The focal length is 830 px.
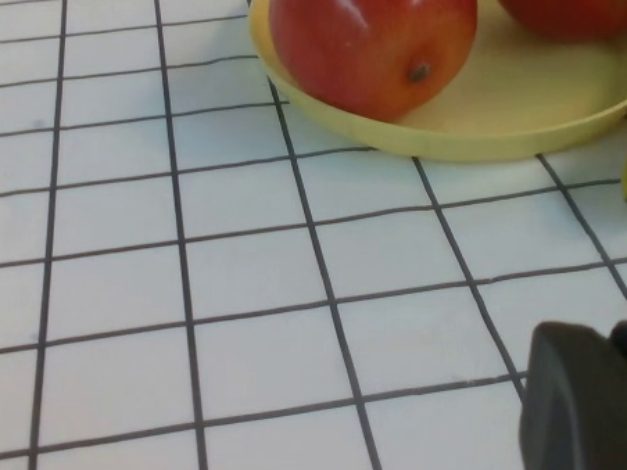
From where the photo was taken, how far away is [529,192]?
0.308 m

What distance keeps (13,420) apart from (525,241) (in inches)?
6.86

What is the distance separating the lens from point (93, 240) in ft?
0.965

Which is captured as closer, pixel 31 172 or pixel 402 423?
pixel 402 423

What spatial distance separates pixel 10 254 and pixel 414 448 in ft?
0.504

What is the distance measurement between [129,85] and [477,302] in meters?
0.184

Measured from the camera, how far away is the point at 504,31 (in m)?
0.382

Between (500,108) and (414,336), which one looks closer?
(414,336)

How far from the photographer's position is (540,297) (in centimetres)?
27.4

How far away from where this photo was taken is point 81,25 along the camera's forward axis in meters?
0.399

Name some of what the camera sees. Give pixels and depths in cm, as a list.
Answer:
- yellow plate (501, 119): 33.7 cm

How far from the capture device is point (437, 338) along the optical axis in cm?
26.2

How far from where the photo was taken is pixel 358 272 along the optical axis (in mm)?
282

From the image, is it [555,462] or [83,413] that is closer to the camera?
[555,462]

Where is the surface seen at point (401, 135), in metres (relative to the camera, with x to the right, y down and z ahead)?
(0.032, -0.037, 0.309)

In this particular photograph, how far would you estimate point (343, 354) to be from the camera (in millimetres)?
258

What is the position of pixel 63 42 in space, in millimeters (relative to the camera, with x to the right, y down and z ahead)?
(-118, -91, 388)

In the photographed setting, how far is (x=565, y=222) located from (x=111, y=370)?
0.161 metres
